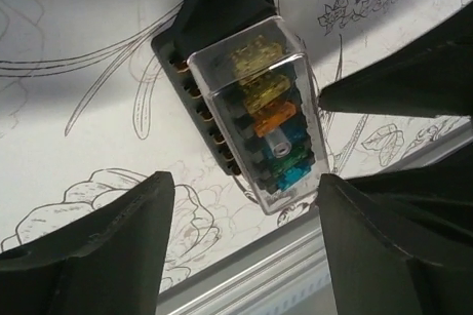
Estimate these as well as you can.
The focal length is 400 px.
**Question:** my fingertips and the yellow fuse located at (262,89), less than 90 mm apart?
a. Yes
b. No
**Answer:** a. Yes

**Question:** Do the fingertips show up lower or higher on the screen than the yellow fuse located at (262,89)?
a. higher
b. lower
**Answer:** b. lower

